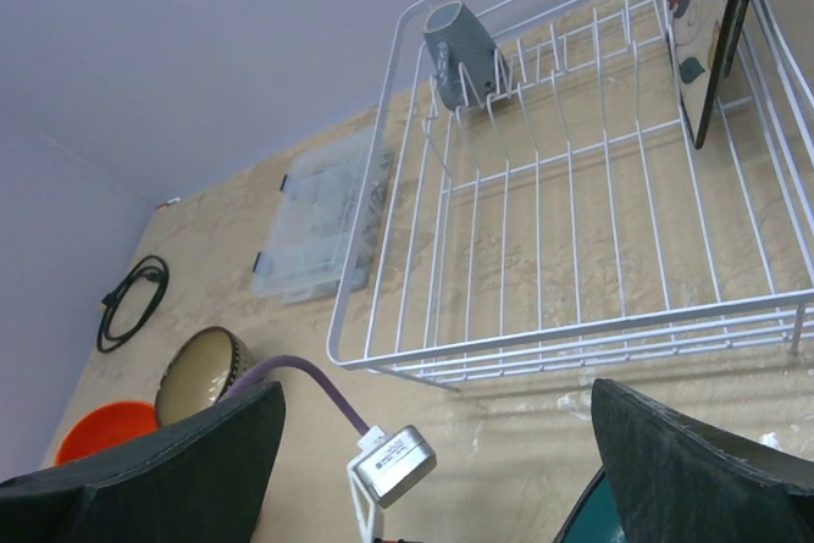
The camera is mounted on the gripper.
Along the direction of approach, how far does the dish rack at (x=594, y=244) lie ahead of the tips? Tell me briefly.
Answer:
Roughly 9.4 inches.
Tell me the sideways offset of the dish rack relative to the end effector. Tell me briefly.
Answer:
Close to 5.1 inches right.
